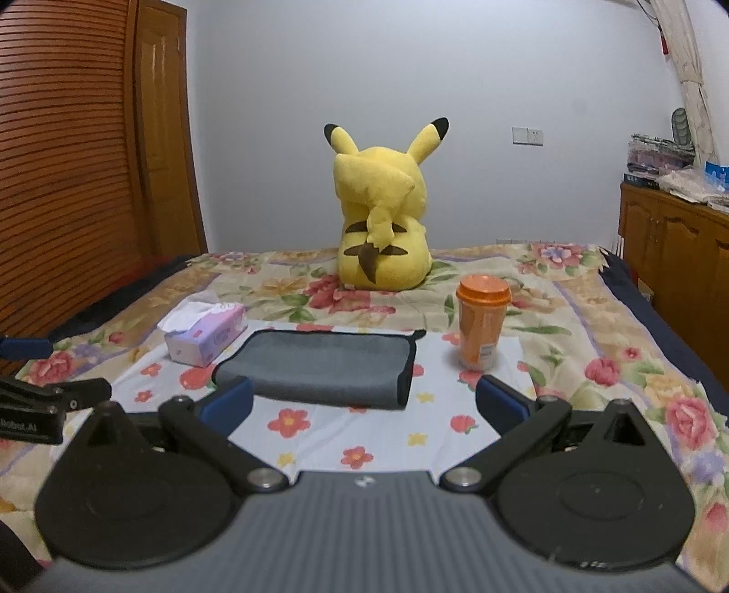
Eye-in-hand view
> How far apart, point to point, are the surface at column 267, row 108 and the surface at column 399, row 11, in meters?
0.93 m
> Is the surface at column 584, row 366 more than 0.9 m from where the picture was taken? (Y/N)
N
> what depth is the surface at column 156, row 232 at
In meters, please.
1.01 m
> Where along the depth axis is the surface at column 334, row 492, counting from the camera, in meters?
0.05 m
> What depth would a depth sensor at the camera report for the surface at column 256, row 138, in meters?
1.74 m
> Guess how far the surface at column 267, row 108 is from the lens. In meters, please.
1.65 m
